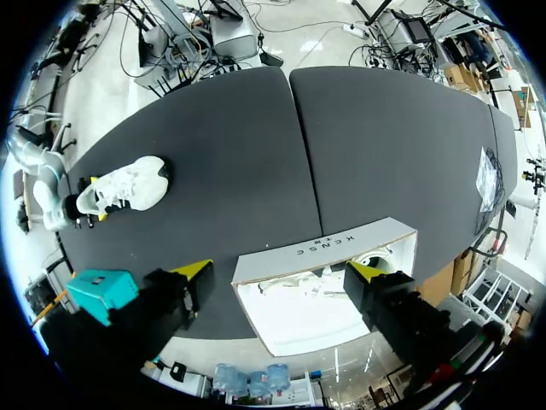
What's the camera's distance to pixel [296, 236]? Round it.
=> ~0.38 m
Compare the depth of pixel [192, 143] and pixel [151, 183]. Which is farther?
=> pixel [192, 143]
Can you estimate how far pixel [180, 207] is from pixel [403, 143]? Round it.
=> ~0.55 m
